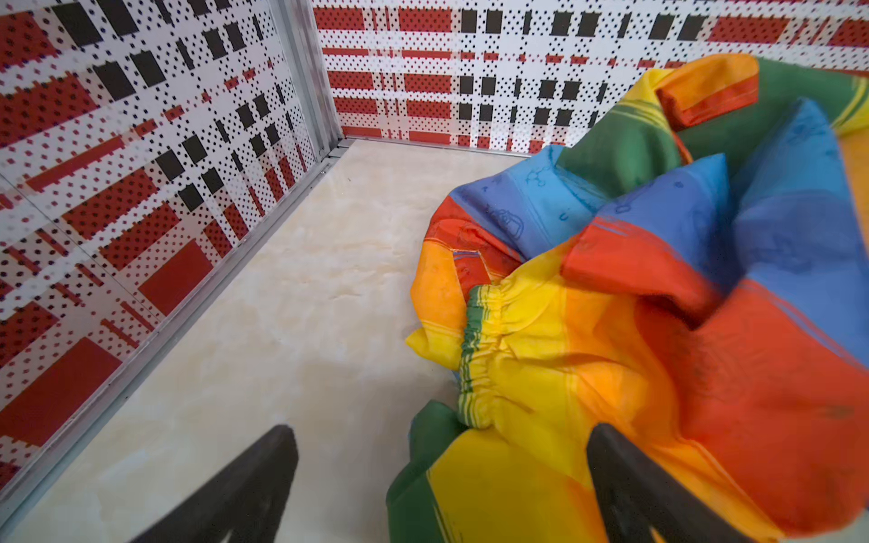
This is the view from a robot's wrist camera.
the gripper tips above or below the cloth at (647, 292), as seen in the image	below
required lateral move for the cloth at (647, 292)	right
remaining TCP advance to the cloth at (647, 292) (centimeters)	5
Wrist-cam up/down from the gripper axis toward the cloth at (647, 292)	up
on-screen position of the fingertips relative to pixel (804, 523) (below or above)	above
